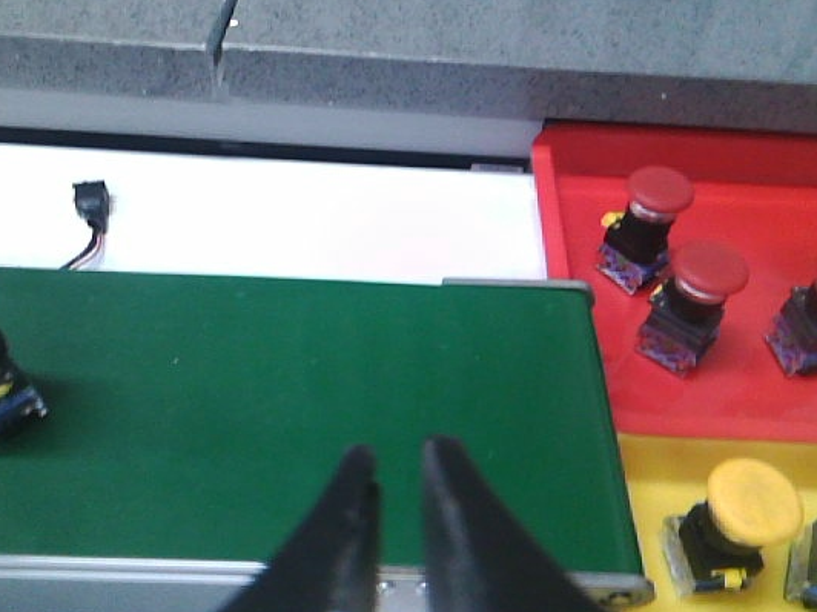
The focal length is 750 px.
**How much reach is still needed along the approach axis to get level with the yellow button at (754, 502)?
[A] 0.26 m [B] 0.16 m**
[B]

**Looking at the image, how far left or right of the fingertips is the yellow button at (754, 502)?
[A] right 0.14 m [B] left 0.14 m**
[A]

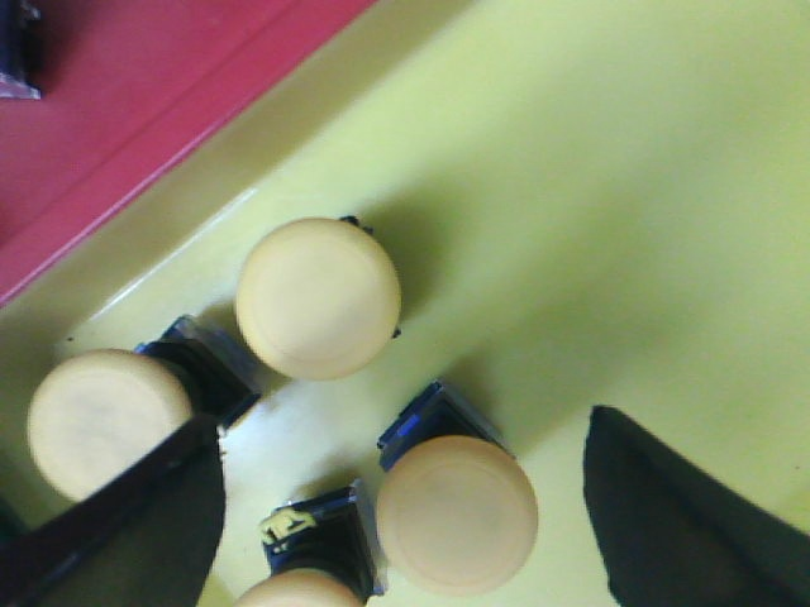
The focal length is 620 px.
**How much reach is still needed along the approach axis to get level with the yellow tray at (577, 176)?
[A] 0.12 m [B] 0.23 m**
[A]

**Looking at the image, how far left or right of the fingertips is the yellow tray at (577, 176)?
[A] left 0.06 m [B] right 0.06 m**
[B]

